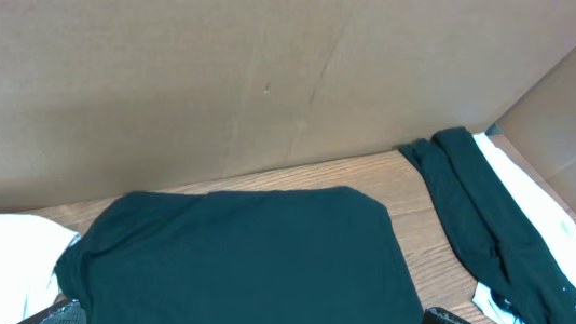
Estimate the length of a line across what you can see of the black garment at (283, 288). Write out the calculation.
Physical span ≈ 60.9 cm
Opposite edges: (64, 291), (413, 287)
Span in pixels = √((413 − 64)² + (291 − 287)²) = 349 px
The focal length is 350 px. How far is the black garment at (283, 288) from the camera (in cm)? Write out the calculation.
Depth = focal length × physical span ÷ span in pixels = 350 × 60.9 ÷ 349 = 61.1 cm
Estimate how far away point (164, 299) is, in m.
0.574
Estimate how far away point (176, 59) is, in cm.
44.1
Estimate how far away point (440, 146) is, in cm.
89.8
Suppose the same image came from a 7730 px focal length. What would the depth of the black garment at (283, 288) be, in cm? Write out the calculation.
Depth = focal length × physical span ÷ span in pixels = 7730 × 60.9 ÷ 349 = 1348.9 cm
